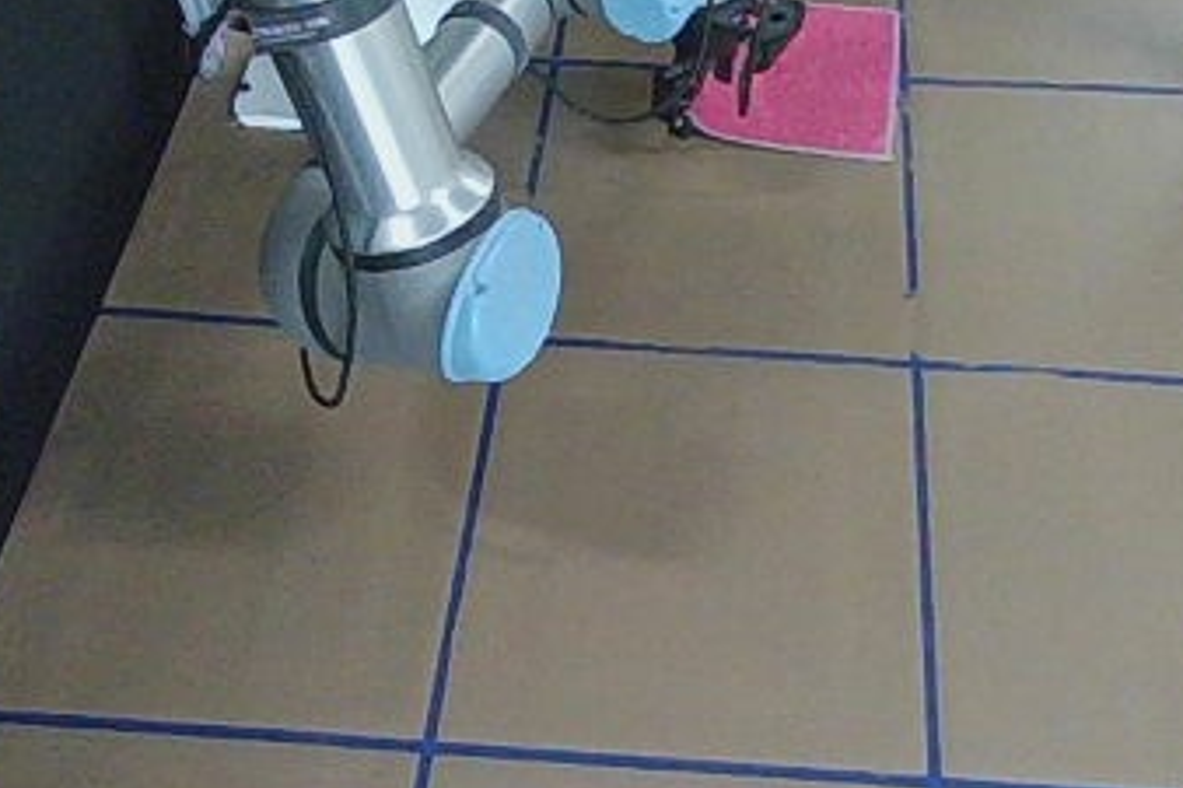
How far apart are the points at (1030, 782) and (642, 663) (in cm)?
32.0
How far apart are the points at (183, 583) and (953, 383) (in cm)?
71.8
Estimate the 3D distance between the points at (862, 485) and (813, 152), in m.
0.412
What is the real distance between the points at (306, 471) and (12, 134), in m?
0.458
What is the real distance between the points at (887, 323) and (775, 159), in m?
0.244
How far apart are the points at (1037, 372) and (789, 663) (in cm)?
38.7
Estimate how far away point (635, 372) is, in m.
1.228
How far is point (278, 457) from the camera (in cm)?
117.4
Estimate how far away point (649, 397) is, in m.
1.213
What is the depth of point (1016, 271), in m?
1.306
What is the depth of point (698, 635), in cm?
107.5
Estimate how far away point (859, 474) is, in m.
1.165
